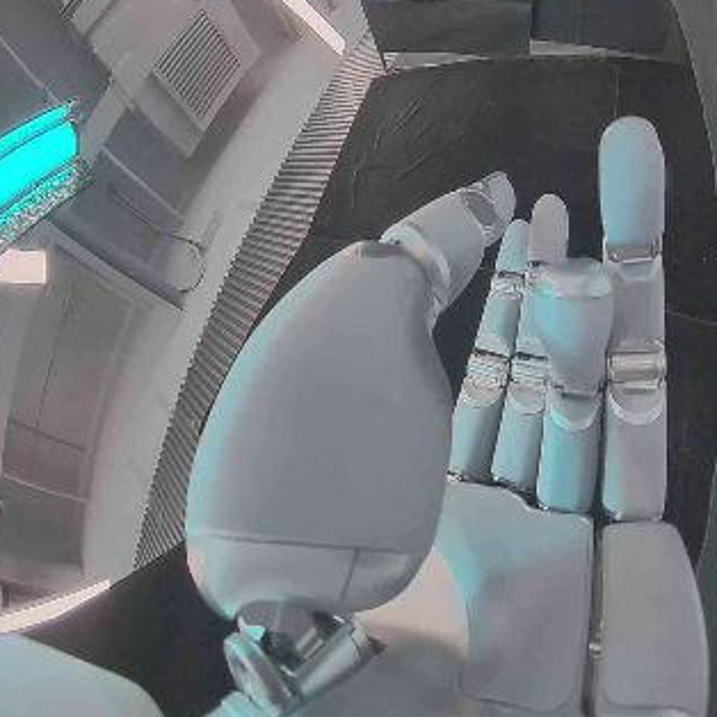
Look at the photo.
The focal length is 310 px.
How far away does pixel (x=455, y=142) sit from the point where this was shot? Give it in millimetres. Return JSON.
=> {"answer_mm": 930}
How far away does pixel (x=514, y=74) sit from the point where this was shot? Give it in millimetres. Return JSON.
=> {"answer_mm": 864}
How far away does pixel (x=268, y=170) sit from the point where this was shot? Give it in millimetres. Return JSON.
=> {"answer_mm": 1576}
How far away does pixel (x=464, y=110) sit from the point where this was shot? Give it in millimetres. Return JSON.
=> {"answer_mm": 946}
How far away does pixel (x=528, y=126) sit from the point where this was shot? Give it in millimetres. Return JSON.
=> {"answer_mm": 781}
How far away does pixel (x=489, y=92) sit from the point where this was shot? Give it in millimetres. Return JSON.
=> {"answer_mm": 905}
